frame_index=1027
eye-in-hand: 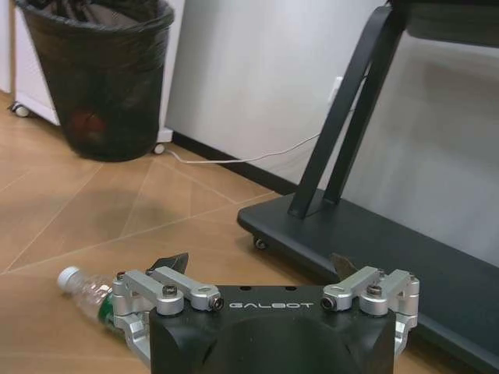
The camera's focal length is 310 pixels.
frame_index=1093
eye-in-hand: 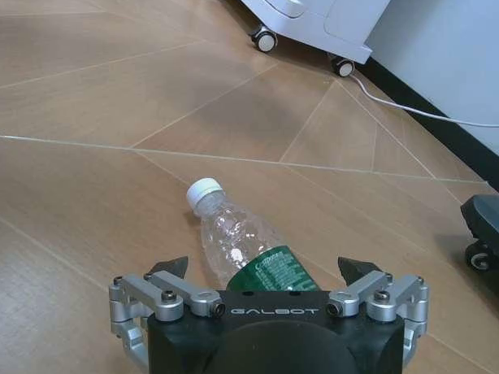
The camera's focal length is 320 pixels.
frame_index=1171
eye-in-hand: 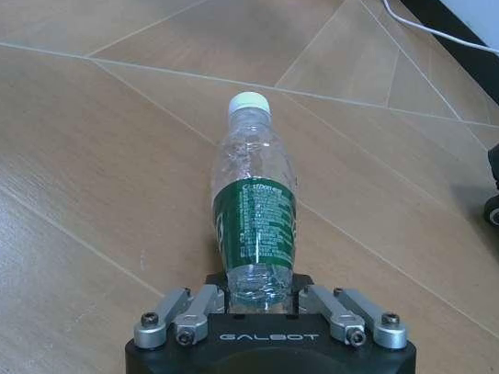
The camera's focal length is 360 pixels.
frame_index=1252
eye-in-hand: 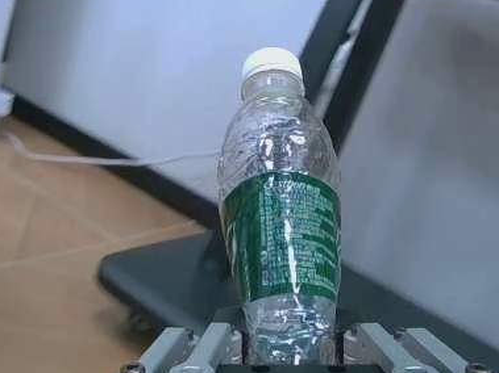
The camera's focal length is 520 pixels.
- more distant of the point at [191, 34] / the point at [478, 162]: The point at [191, 34]
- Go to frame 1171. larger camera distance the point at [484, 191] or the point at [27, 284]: The point at [484, 191]
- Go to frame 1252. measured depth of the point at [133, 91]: 1115 mm
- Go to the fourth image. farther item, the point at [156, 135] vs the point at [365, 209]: The point at [156, 135]
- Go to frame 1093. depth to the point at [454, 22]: 850 mm
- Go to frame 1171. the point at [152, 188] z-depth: 253 mm
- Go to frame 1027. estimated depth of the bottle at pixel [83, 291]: 419 mm
